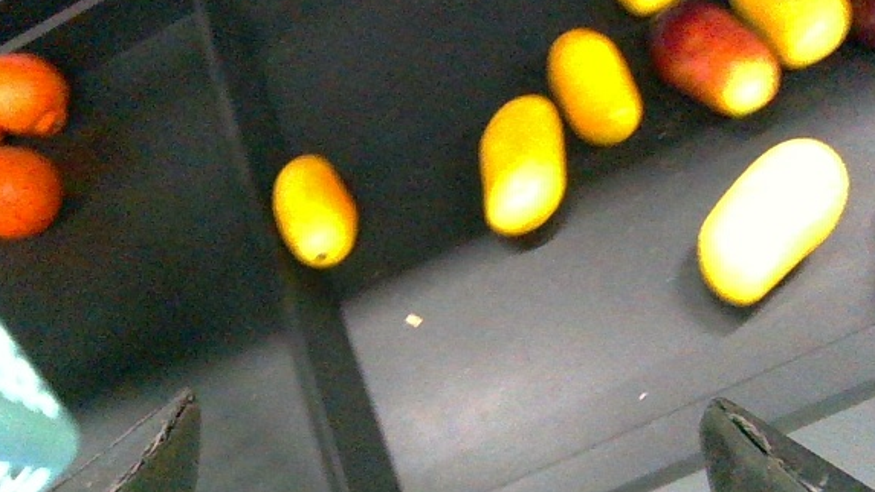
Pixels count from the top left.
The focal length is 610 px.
If the pale yellow fruit at column 773, row 217 were pushed sideways until it fit snugly against the yellow-orange mango, which way would it travel in the photo, left or right?
left

If a text caption were centered exactly between the pale yellow fruit at column 773, row 217 and the yellow-orange mango, on which side of the caption would the pale yellow fruit at column 773, row 217 be: right or left?
right

